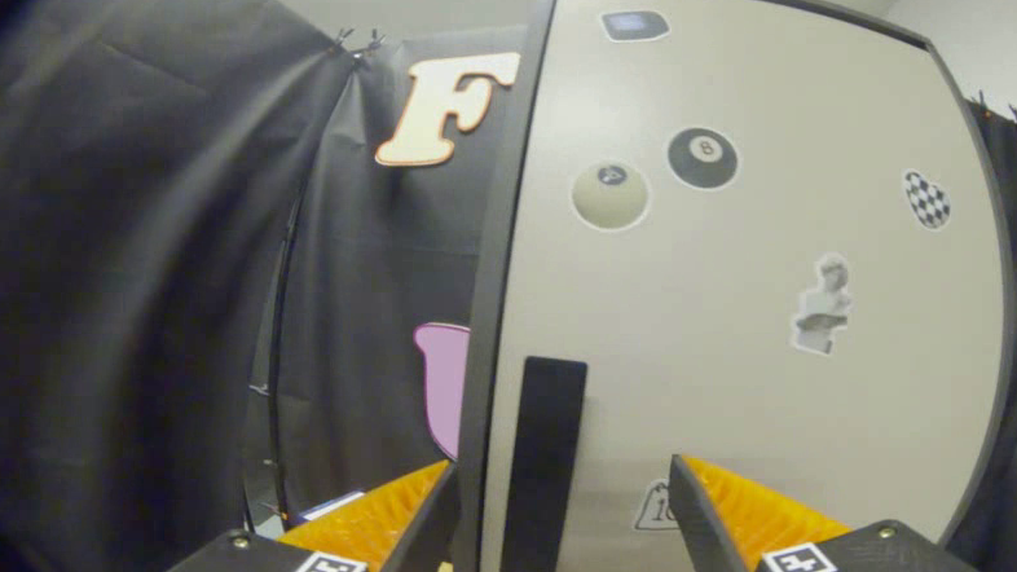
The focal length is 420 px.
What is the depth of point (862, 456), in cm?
18.5
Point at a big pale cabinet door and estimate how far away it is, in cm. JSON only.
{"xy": [764, 335], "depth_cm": 20.1}
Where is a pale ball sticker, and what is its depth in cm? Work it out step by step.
Pixel: (611, 197)
Edge pixels: (571, 196), (647, 196)
Size in pixels = 647 − 571 = 76 px
True size ≈ 4.1 cm
Distance from the camera = focal length × true size / size in pixels = 420 × 4.1 / 76 = 22.7 cm
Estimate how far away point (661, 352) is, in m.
0.206
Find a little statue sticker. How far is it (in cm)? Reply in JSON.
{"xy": [823, 304], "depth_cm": 19.9}
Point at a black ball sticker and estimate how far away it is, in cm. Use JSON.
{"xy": [701, 157], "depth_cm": 21.6}
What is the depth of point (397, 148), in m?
0.706
